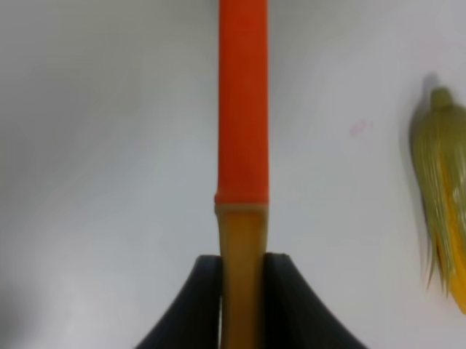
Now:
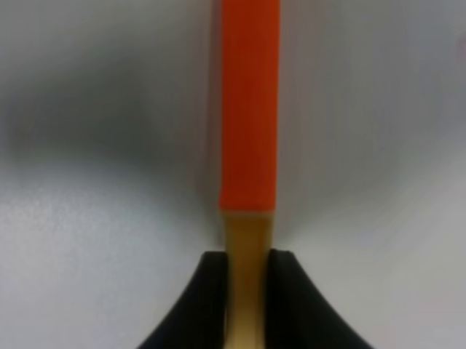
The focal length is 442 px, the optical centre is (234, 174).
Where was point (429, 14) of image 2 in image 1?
[340, 150]
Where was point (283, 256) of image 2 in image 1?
on the gripper
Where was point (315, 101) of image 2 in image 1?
[305, 183]
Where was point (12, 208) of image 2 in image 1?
[204, 231]
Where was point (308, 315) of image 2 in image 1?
on the gripper
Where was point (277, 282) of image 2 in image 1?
on the gripper
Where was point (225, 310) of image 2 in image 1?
on the gripper
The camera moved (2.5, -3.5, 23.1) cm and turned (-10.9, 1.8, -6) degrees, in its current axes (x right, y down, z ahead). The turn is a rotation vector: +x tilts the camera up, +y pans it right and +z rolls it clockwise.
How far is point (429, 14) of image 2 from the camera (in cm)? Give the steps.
Same point in image 1: (340, 150)
Lens distortion: small
Corrected for the turn = (340, 150) rotated by (10.9, -1.8, 6) degrees = (334, 75)
Disparity in x = 334 − 429 = -95 px
Pixels from centre = 334 − 234 = 100 px
Depth = (focal length × move right − pixels from centre × move ahead) / disparity = (442 × 2.5 − 100 × 23.1) / (-95) = (1105 − 2310) / (-95) = -1205 / (-95) = 12.7 cm
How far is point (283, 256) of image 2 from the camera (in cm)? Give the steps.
Same point in image 1: it moves with the camera, so can't triangulate
Estimated depth ≈ 11.5 cm
